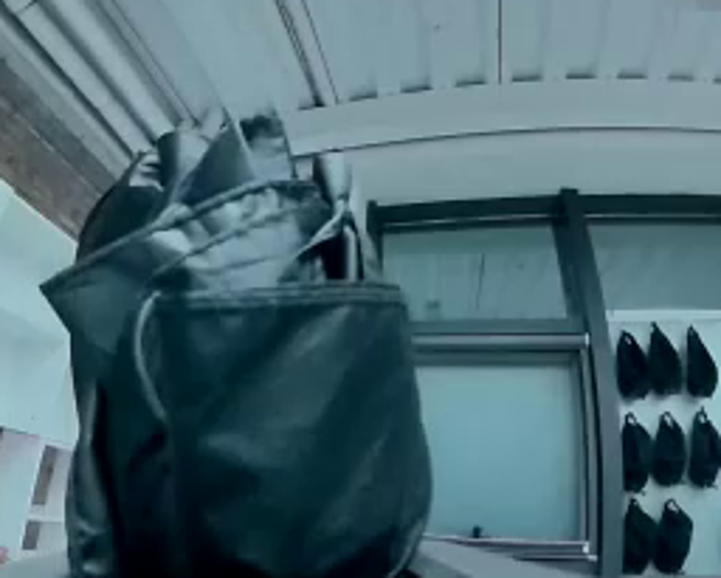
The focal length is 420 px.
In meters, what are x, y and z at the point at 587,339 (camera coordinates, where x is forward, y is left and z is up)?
(1.669, -0.915, -0.189)

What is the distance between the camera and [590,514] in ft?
4.553

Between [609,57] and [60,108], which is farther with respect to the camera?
[609,57]

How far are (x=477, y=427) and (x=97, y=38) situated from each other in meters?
2.066

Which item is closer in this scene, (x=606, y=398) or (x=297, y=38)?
(x=606, y=398)

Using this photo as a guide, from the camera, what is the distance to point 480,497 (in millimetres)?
1529

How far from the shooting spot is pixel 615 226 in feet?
6.627

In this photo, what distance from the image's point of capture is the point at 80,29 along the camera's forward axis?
1.188m

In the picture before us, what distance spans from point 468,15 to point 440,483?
1.860 metres

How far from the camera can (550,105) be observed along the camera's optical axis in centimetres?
183.3

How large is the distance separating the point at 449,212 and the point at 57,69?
1897 mm

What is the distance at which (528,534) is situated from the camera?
4.720 ft

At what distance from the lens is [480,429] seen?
1.657 metres

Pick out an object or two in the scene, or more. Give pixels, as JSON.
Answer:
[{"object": "umbrella", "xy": [243, 503]}]

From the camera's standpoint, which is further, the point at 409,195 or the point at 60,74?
the point at 409,195

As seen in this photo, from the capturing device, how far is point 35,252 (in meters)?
1.267

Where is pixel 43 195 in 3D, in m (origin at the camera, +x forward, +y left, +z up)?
(1.458, 1.301, 0.423)

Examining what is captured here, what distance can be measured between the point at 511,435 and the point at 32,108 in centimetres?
239.6
